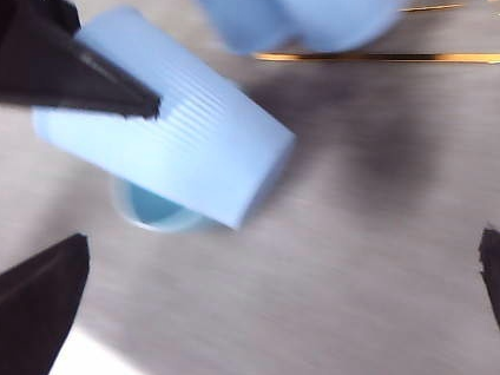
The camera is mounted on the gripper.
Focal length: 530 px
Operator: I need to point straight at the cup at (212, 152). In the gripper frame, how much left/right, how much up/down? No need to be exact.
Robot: left by 3 centimetres, down by 3 centimetres
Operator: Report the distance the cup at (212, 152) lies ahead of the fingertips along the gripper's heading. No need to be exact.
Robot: around 11 centimetres
